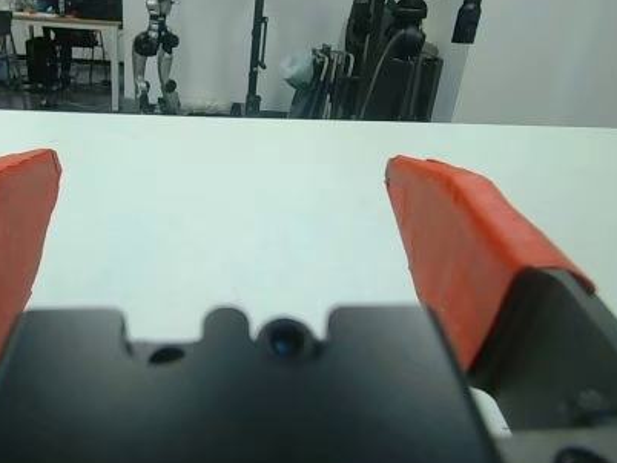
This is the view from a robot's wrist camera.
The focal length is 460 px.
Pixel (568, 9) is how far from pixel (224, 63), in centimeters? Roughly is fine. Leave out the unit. 172
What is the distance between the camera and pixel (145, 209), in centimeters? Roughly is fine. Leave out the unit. 35
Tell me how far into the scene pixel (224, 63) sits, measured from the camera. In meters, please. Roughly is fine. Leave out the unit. 2.70
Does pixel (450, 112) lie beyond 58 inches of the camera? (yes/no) Yes
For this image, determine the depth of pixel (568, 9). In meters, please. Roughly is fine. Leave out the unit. 2.26
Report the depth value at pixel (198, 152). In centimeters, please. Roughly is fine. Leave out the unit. 49
